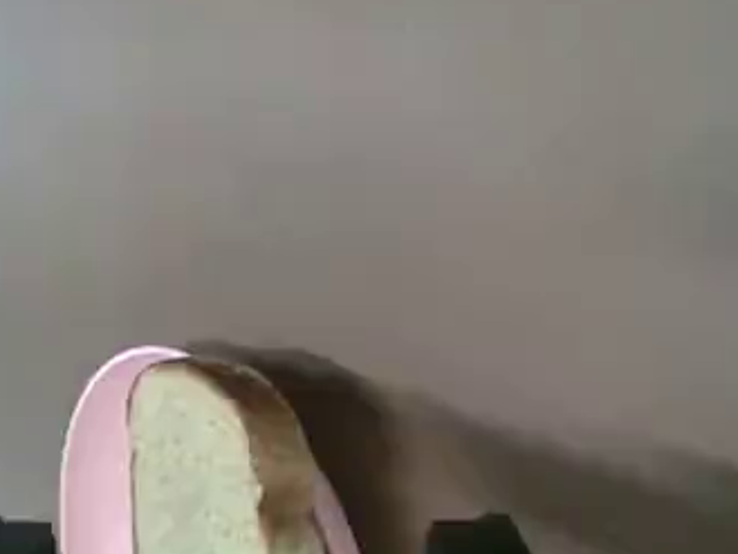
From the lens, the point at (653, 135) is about 214 millimeters away.
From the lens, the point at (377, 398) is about 286 millimeters away.
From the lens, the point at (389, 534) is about 288 millimeters away.
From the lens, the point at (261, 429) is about 251 millimeters away.
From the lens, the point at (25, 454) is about 484 millimeters away.
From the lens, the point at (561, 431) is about 239 millimeters away.
